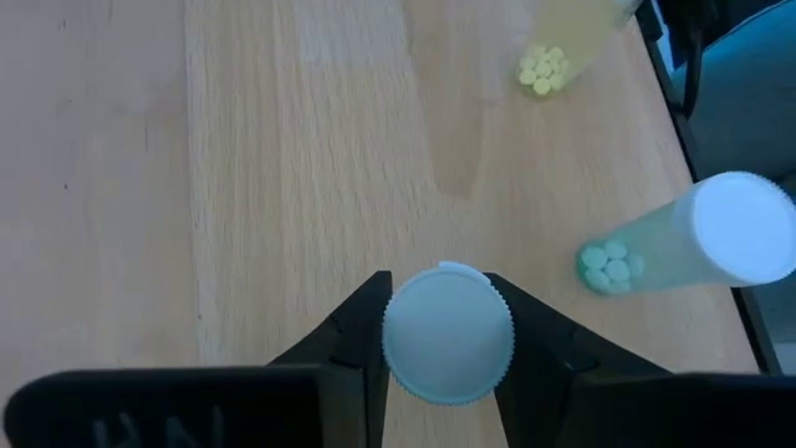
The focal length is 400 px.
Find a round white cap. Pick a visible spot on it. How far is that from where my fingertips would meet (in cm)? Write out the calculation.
Where the fingertips would meet: pixel (439, 298), depth ~ 11.0 cm
Round white cap: pixel (449, 329), depth ~ 7.9 cm
Ahead = object depth - fingertip depth = 7.9 - 11.0 = -3.1 cm
Right of the fingertips ~ -0.1 cm
Down from the fingertips ~ 0.1 cm
Distance = sqrt(ahead**2 + right**2 + down**2) = sqrt((-3.1)**2 + (-0.1)**2 + 0.1**2) = 3.1 cm
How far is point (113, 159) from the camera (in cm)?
19.9
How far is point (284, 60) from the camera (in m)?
0.166
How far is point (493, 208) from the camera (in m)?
0.155
